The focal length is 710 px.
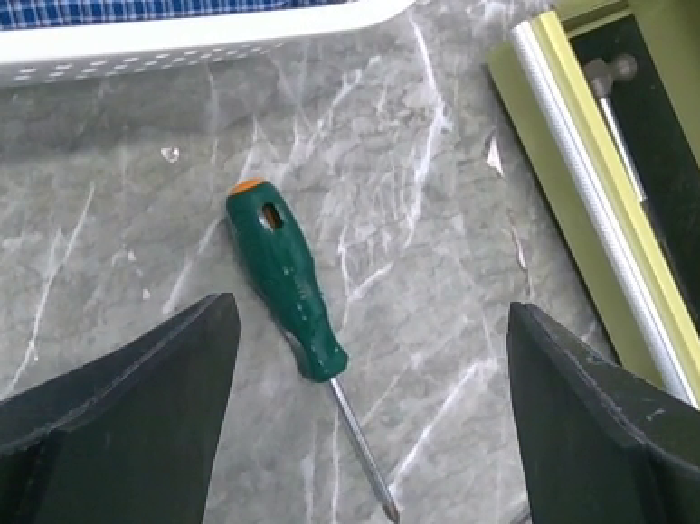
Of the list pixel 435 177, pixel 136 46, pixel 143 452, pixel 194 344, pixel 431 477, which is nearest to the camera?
pixel 143 452

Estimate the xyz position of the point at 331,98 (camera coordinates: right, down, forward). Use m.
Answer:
(-0.008, -0.079, 0.340)

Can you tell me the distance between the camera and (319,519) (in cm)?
30.3

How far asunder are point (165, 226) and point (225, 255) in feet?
0.089

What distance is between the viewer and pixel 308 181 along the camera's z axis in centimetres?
32.6

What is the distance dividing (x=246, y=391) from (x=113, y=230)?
0.084m

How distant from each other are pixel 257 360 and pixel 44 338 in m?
0.082

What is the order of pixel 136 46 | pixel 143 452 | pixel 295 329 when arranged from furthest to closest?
pixel 295 329 → pixel 136 46 → pixel 143 452

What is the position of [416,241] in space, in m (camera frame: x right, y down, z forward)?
(0.034, -0.010, 0.350)

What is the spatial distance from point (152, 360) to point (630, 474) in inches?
2.66

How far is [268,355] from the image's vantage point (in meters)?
0.304

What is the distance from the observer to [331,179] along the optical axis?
333 mm

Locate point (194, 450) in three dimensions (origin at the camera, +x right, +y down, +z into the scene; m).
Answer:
(-0.027, 0.032, 0.125)

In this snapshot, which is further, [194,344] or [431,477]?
[431,477]

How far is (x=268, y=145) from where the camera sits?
1.048 feet

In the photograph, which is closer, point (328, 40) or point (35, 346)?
point (35, 346)

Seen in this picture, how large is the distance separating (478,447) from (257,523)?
116mm

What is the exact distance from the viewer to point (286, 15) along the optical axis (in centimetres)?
23.0

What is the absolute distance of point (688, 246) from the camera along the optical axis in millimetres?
425

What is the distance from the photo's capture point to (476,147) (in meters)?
0.379

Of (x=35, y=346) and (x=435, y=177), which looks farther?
(x=435, y=177)

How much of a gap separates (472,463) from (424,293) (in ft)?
0.282

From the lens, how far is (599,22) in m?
0.423
